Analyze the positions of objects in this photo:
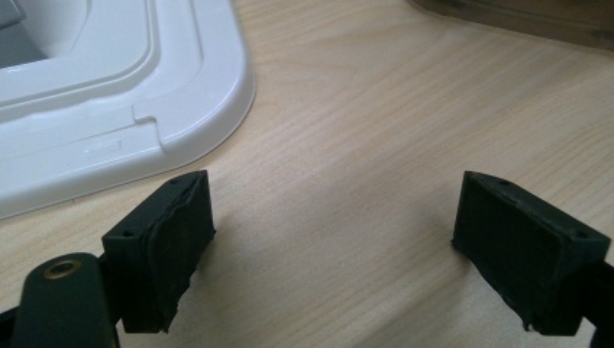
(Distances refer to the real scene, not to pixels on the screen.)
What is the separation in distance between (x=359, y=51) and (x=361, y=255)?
0.093 metres

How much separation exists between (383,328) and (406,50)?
11.8 centimetres

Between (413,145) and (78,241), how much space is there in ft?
0.398

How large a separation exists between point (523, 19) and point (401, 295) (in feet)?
0.471

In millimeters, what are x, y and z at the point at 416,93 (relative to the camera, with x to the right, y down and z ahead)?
(46, -34, 132)

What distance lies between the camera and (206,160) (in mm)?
117

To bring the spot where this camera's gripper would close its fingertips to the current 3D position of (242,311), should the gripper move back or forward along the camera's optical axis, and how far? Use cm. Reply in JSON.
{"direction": "back", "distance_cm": 2.1}

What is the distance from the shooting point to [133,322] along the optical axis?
0.063 m

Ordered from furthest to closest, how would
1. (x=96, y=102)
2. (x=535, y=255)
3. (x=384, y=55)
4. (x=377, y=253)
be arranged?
(x=384, y=55)
(x=96, y=102)
(x=377, y=253)
(x=535, y=255)

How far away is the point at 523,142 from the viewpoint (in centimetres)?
12.1

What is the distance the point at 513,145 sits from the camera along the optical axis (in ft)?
0.395

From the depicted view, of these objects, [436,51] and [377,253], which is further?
[436,51]

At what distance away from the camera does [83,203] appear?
0.108 meters

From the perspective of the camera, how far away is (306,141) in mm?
121

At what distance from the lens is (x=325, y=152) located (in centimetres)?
11.9

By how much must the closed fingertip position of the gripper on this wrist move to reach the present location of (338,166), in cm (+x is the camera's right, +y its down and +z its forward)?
(0.2, -1.0, 0.3)

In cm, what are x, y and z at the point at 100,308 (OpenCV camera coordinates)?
(-3.3, 2.1, 5.0)

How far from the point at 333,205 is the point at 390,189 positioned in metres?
0.021

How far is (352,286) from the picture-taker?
96 mm

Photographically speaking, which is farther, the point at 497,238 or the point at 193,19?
the point at 193,19

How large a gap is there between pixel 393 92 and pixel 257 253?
0.086 metres

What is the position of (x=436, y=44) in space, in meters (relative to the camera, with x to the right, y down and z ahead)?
(0.061, -0.061, 0.147)

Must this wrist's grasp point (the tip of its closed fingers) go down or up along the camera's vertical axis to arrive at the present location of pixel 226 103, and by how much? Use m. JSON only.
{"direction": "up", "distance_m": 0.033}

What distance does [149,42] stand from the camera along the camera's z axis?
131mm

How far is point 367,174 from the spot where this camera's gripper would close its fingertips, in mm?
14

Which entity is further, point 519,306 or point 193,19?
point 193,19

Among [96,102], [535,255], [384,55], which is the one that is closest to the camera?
[535,255]
